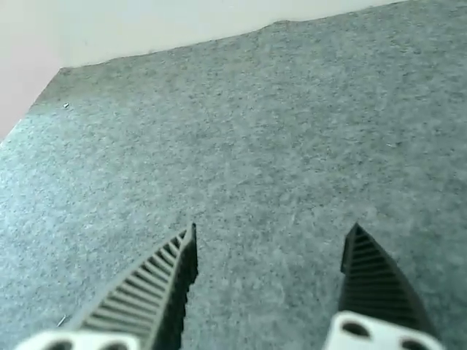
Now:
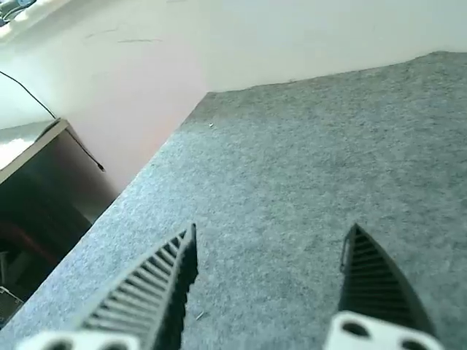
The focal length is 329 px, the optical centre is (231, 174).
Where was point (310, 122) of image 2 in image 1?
[171, 95]
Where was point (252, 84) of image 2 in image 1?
[110, 57]
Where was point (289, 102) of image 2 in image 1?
[150, 75]
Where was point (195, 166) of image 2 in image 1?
[50, 154]
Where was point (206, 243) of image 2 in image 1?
[66, 239]
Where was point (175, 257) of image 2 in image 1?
on the gripper
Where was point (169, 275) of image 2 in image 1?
on the gripper
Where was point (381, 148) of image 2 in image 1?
[237, 116]
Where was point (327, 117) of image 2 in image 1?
[188, 88]
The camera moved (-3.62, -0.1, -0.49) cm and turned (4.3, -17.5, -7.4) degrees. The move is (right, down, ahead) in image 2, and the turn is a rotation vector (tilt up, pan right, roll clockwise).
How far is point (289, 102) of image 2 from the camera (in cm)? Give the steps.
Same point in image 1: (150, 75)
Lens distortion: small
Corrected for the turn = (150, 75) rotated by (-4.3, 17.5, 7.4) degrees = (264, 101)
Shift in x = 264 - 289 = -25 px
Pixels from centre = 264 - 231 = 33 px
Depth = (focal length * move right - pixels from centre * move ahead) / shift = (329 * (-3.62) - 33 * (-0.49)) / (-25) = (-1190.98 - (-16.17)) / (-25) = -1174.81 / (-25) = 47.0 cm
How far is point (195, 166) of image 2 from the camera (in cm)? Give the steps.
Same point in image 1: (50, 154)
Lens distortion: small
Corrected for the turn = (50, 154) rotated by (-4.3, 17.5, 7.4) degrees = (167, 165)
Shift in x = 167 - 195 = -28 px
Pixels from centre = 167 - 231 = -64 px
Depth = (focal length * move right - pixels from centre * move ahead) / shift = (329 * (-3.62) - (-64) * (-0.49)) / (-28) = (-1190.98 - 31.36) / (-28) = -1222.34 / (-28) = 43.7 cm
